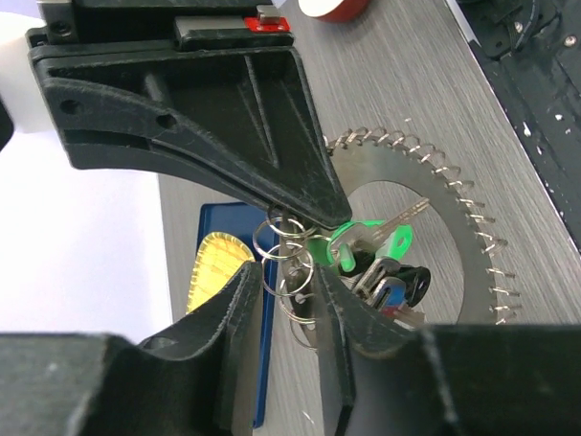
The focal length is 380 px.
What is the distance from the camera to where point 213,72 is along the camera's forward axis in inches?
6.02

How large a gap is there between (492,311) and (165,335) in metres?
0.187

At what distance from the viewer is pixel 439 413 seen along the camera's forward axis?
3.4cm

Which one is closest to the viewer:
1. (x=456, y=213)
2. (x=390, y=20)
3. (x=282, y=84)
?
(x=282, y=84)

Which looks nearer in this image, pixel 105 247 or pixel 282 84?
pixel 282 84

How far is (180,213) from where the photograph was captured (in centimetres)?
83.0

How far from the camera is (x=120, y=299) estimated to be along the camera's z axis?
76.9cm

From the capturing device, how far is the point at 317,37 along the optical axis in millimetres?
607

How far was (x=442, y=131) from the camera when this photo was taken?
1.438 ft

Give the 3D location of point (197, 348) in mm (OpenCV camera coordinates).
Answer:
(-17, 23, 67)

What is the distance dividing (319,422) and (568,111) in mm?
464

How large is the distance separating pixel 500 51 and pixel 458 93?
0.057 metres

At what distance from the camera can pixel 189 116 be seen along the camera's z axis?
0.493 feet

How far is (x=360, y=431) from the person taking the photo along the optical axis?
65 millimetres

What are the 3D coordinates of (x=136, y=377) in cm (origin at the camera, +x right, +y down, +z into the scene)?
(-1.6, 1.6, 3.8)

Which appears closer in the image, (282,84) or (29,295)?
(282,84)

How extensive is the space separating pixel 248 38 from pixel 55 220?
2.459ft
